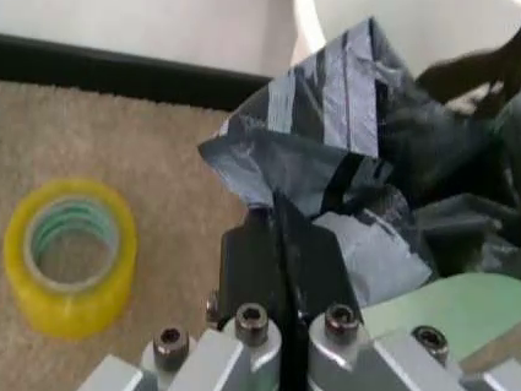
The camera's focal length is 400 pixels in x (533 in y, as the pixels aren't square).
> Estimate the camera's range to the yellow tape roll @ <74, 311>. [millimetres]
357 millimetres.
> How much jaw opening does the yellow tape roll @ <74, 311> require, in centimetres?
11.6 centimetres.
